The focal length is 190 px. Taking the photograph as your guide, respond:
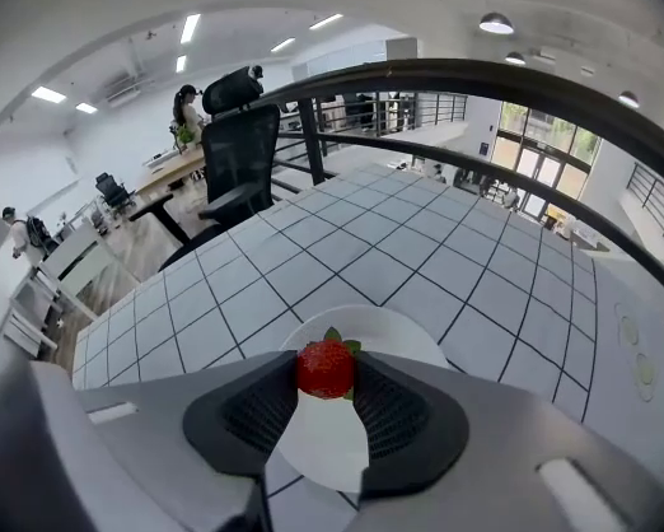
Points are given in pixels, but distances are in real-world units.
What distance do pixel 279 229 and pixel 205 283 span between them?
14.2 centimetres

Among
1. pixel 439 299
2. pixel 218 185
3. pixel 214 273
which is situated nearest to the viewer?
pixel 439 299

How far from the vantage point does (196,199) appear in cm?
251.1

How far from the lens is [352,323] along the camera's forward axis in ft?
0.588

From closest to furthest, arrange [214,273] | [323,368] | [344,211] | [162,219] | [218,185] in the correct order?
[323,368] → [214,273] → [344,211] → [162,219] → [218,185]

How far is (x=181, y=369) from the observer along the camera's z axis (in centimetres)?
16.3

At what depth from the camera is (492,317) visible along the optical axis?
0.548 feet

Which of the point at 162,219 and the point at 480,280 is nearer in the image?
the point at 480,280

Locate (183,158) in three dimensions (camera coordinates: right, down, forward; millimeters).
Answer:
(-1278, -916, 1249)

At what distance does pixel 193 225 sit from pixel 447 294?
259.6cm

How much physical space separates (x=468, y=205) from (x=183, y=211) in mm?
3204

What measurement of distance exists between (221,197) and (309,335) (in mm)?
507

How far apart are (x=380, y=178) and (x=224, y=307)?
39.1cm

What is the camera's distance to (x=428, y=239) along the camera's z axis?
254mm

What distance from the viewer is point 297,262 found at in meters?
0.253

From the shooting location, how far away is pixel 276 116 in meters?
0.657

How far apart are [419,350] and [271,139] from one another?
2.908 feet

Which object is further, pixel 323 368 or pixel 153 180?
pixel 153 180

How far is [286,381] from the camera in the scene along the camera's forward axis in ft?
0.310

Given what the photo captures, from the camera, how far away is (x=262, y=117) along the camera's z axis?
67.1 centimetres

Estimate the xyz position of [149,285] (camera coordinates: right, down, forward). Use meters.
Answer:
(-0.314, 0.039, 0.254)

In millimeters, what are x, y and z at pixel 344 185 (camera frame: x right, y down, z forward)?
(27, -175, 394)

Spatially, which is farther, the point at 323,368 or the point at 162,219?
the point at 162,219
